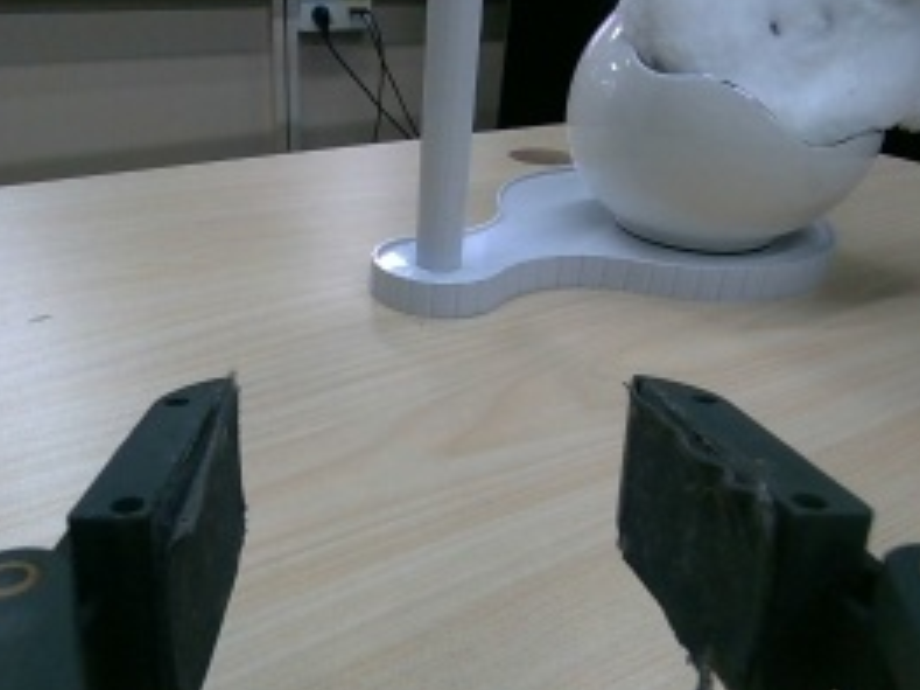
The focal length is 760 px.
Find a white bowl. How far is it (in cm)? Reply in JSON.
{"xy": [697, 152], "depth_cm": 30.2}
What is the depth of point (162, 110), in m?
1.482
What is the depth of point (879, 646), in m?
0.063
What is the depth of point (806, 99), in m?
0.304
